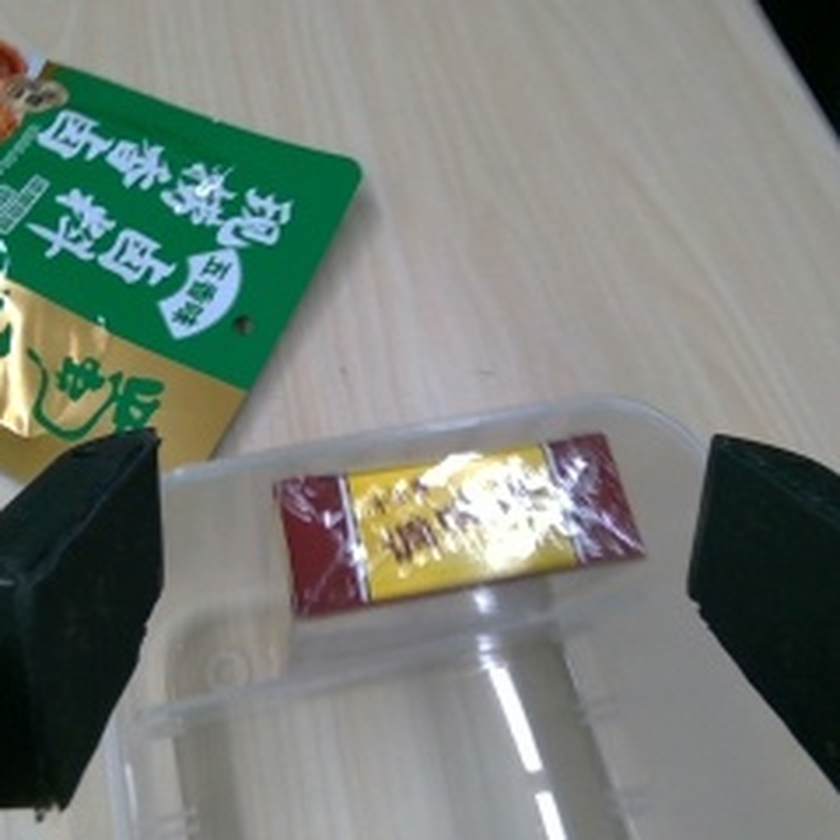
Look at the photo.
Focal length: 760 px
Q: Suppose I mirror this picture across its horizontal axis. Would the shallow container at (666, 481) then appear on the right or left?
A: right
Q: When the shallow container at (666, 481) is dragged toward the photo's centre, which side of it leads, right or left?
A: left
